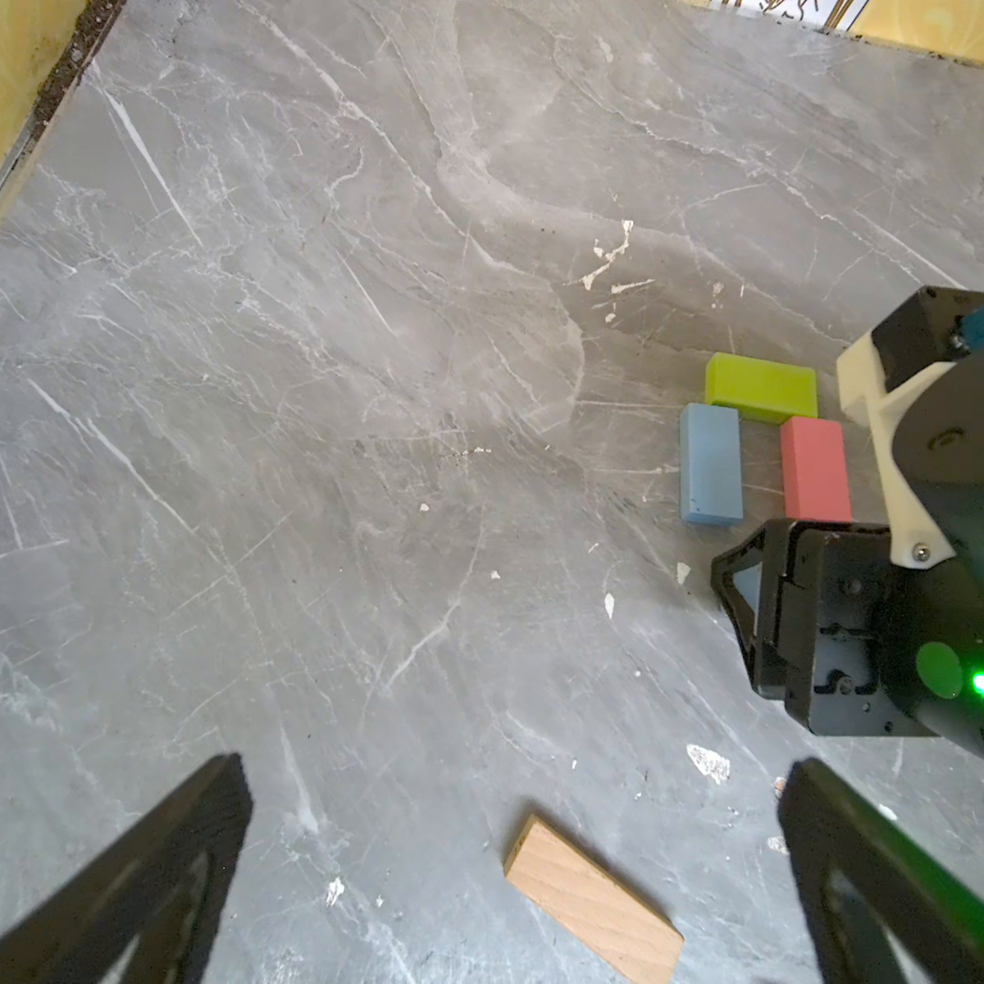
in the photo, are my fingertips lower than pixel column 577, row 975 no
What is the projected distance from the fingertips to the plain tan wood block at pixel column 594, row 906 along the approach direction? approximately 6.6 cm
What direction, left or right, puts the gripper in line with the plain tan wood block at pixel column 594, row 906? right
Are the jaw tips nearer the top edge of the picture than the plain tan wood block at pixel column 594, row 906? yes
